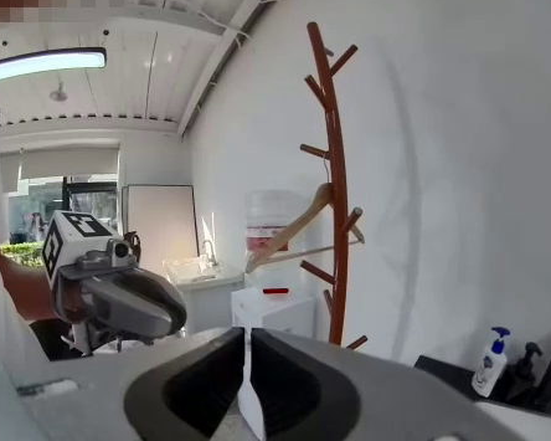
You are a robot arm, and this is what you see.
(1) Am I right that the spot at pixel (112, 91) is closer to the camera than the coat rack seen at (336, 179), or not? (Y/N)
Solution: N.
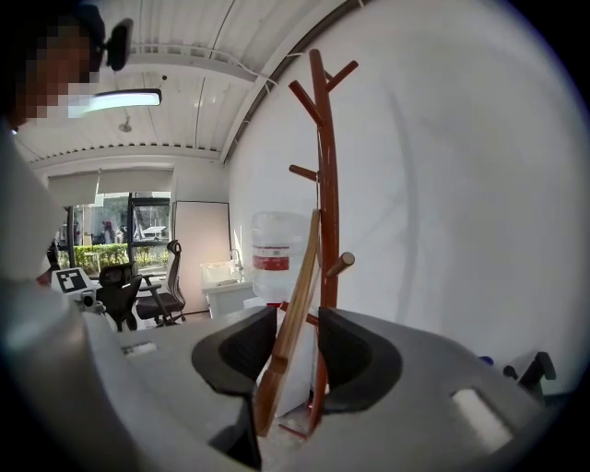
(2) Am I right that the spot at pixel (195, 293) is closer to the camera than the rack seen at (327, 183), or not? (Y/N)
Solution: N.
